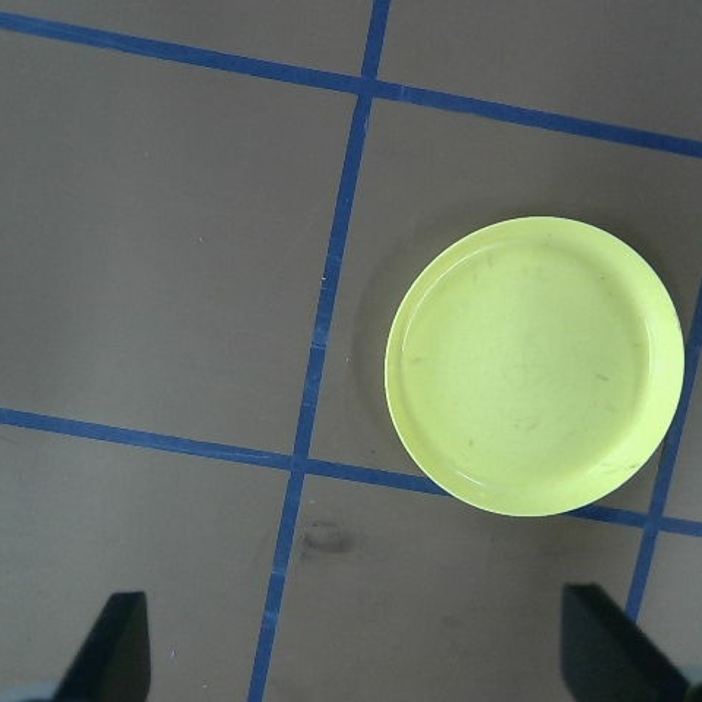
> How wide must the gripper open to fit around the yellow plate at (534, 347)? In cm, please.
Approx. 18.3 cm
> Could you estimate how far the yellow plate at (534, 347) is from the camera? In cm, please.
Approx. 42.1 cm
